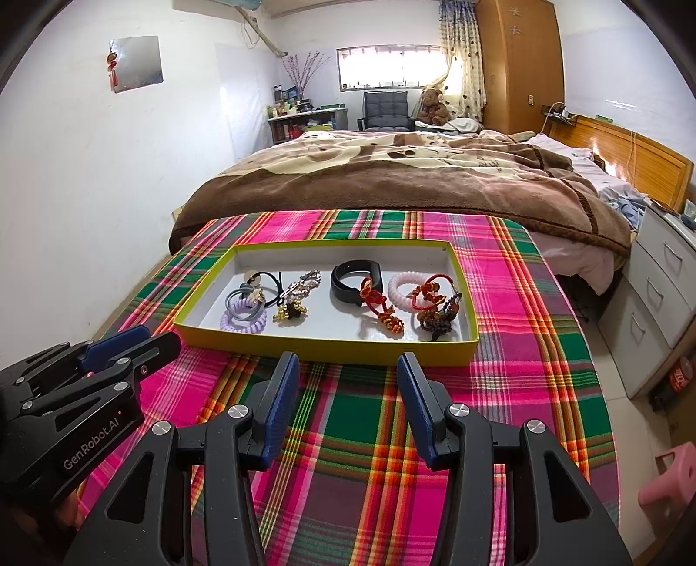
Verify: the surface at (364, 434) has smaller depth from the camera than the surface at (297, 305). yes
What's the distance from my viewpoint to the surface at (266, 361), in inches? roughly 8.9 in
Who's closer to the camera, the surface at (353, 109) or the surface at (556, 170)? the surface at (556, 170)
